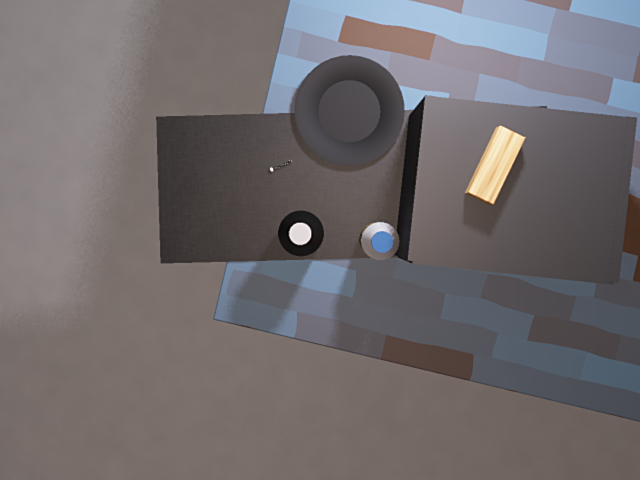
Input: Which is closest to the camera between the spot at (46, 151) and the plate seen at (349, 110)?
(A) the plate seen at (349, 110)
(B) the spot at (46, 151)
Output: (A) the plate seen at (349, 110)
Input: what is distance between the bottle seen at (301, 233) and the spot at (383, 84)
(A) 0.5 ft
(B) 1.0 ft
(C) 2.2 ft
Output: (B) 1.0 ft
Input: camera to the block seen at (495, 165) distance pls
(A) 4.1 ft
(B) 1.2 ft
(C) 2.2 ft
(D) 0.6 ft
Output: (A) 4.1 ft
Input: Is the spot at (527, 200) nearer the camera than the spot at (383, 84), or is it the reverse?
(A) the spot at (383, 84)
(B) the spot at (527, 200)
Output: (B) the spot at (527, 200)
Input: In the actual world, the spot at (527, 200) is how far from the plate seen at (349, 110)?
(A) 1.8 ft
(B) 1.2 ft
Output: (B) 1.2 ft
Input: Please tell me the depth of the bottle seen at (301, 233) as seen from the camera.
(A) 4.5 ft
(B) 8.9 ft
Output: (A) 4.5 ft
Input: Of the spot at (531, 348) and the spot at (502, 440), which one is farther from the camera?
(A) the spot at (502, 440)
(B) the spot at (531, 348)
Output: (A) the spot at (502, 440)
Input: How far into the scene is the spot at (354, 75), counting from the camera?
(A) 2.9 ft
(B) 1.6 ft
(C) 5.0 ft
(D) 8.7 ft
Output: (C) 5.0 ft
